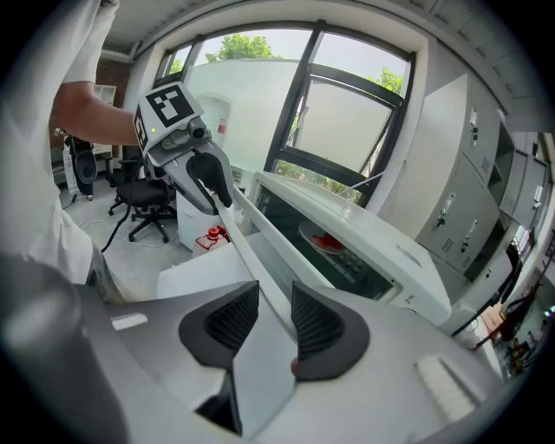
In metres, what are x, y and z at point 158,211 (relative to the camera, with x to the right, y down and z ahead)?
(-1.326, -0.081, 1.194)

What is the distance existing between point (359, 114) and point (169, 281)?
1591 millimetres

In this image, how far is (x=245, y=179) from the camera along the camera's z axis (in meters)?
1.427

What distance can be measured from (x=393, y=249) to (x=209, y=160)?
303 millimetres

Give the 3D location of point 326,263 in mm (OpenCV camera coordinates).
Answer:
(159, 140, 383)

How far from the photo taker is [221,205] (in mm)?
203

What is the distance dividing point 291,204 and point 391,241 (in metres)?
0.177

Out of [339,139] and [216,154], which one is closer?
[216,154]

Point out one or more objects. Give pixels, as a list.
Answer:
- white strip [259, 259]

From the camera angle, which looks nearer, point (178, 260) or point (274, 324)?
point (274, 324)

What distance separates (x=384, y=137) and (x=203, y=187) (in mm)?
1403

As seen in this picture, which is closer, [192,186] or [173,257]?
[192,186]

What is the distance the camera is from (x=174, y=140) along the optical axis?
0.136 meters

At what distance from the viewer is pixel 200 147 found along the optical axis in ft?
0.571

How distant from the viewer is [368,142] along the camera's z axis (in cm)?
96.7

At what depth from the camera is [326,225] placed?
17.5 cm

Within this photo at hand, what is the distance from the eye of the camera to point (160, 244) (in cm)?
102.7

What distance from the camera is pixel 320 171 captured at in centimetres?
104.5
